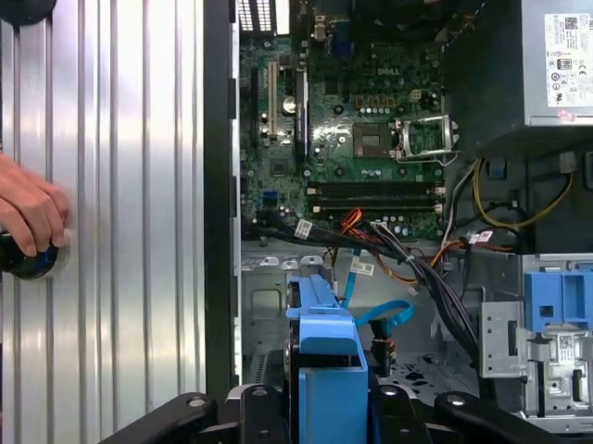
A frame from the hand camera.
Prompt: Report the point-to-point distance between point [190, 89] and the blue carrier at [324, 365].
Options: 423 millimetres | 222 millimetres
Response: 423 millimetres

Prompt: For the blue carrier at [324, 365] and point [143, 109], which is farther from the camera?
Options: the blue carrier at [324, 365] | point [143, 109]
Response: point [143, 109]

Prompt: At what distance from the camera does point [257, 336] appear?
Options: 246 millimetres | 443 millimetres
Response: 443 millimetres

